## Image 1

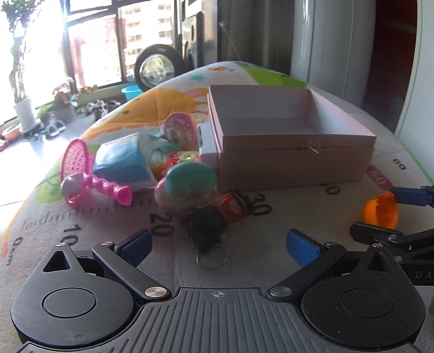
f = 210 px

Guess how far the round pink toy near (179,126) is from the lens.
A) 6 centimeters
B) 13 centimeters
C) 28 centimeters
C
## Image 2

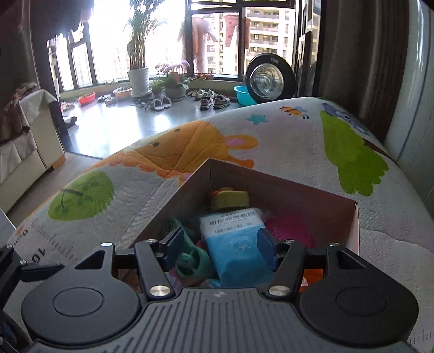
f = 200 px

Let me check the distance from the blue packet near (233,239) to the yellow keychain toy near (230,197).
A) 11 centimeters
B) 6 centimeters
B
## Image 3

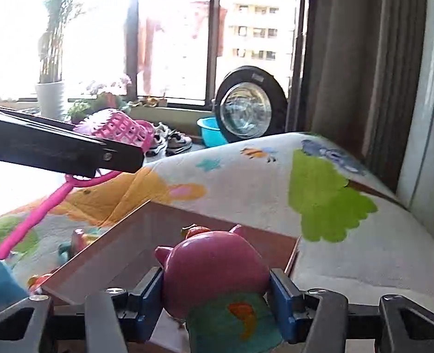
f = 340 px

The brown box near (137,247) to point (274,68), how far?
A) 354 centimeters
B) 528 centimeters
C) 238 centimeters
C
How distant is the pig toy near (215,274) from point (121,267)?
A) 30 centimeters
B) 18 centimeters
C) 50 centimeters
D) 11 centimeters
A
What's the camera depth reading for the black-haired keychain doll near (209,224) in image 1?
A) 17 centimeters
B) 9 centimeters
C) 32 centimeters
A
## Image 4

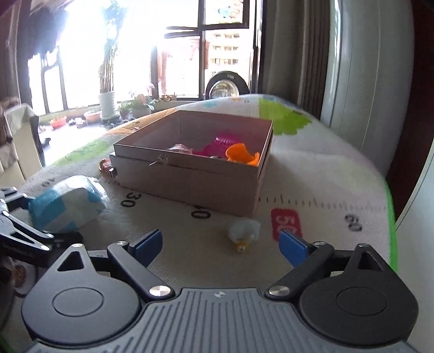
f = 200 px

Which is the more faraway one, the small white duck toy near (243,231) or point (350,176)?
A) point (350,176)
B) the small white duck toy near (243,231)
A
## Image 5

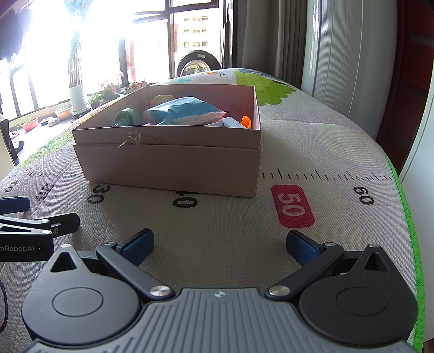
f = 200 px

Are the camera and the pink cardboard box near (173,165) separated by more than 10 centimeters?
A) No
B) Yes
B
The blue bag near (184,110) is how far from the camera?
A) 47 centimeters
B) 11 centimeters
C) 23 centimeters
C
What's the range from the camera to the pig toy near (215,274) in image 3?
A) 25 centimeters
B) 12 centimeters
B
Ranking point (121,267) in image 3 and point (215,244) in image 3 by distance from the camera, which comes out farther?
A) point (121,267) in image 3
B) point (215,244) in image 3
A
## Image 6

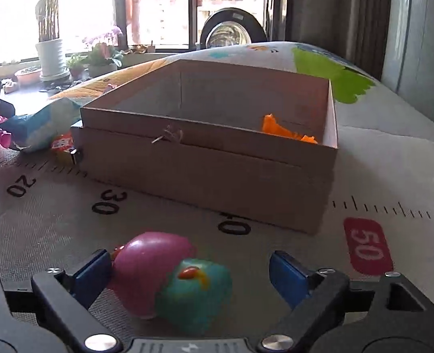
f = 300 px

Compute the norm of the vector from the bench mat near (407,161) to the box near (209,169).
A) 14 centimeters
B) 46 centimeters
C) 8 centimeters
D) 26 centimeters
D
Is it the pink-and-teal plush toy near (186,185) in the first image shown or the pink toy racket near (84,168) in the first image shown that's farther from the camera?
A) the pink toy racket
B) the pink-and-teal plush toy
A
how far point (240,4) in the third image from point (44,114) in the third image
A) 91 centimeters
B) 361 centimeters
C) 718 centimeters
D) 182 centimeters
D
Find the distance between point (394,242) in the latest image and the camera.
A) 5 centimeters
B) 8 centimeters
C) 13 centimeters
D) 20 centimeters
D
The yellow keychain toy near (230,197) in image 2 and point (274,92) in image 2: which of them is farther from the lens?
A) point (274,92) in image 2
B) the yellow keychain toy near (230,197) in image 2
A
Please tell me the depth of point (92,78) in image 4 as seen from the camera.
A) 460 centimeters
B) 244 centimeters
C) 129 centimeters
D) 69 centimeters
B
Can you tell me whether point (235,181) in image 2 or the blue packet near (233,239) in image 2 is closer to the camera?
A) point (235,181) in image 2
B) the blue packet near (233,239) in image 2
B
